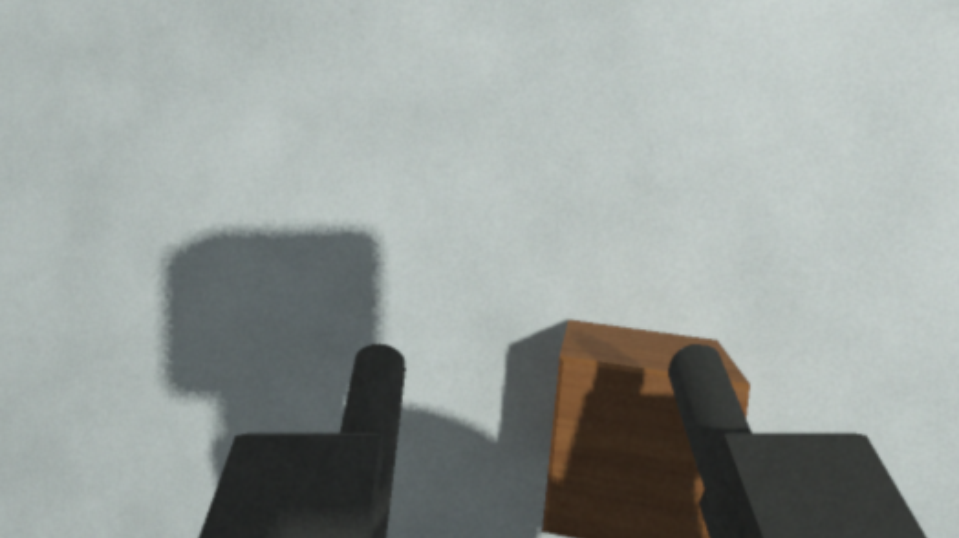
Question: Forward distance along the approach axis, fingertips to the spot at <4, 419>? No need to be exact.
Answer: 0.05 m.

Question: What is the distance between the camera and the cube at <626, 445>? No need to be exact.
Answer: 0.12 m.

Question: Approach-axis distance from fingertips to the spot at <875, 119>, please. No need to be exact.
Answer: 0.06 m.

Question: The cube at <626, 445> sideways from the fingers: how far? No need to be exact.
Answer: Right 0.02 m.

Question: so is the spot at <875, 119> left of the tool tip or what
Reply YES or NO.
Answer: NO.

